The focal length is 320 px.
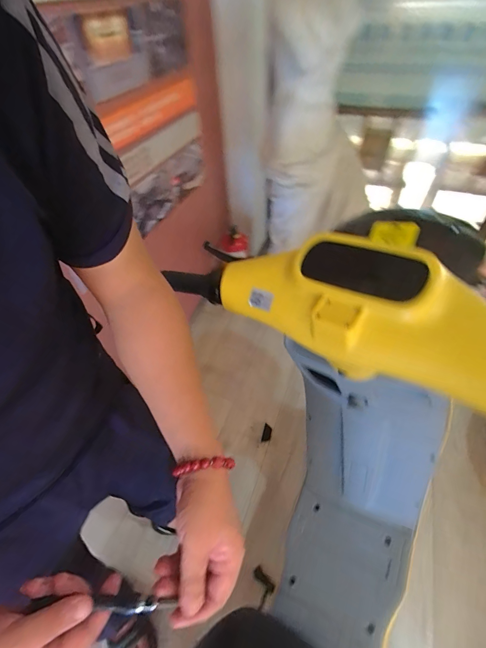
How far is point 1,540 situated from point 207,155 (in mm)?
1510

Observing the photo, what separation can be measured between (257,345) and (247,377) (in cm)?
17.0

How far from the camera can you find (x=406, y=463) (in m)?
0.769

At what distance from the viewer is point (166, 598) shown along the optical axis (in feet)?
0.919

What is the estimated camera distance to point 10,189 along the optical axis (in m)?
0.202

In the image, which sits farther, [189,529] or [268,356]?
[268,356]

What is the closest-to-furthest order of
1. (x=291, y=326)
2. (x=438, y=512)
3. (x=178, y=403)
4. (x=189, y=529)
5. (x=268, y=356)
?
1. (x=189, y=529)
2. (x=178, y=403)
3. (x=291, y=326)
4. (x=438, y=512)
5. (x=268, y=356)

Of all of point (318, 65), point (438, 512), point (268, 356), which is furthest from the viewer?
point (268, 356)

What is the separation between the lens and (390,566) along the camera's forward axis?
0.765 metres

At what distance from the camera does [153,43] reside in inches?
37.02

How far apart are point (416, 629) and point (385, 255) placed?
1.123m

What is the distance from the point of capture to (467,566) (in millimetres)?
995

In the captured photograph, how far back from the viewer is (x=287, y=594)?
0.807 m

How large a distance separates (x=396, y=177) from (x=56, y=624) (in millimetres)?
2187

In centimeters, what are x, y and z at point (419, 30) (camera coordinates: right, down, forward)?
(61.2, -102.0, 112.1)

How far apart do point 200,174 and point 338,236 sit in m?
1.031

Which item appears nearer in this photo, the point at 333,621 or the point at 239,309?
the point at 239,309

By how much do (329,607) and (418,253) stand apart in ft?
2.788

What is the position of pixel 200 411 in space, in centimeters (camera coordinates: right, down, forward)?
(-4.4, 9.2, 33.8)

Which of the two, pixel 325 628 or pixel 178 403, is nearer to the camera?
pixel 178 403

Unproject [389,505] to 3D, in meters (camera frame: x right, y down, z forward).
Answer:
(0.374, 0.461, 0.822)

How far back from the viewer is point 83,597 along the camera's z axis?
0.891 ft

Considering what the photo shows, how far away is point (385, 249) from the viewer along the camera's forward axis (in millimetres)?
370
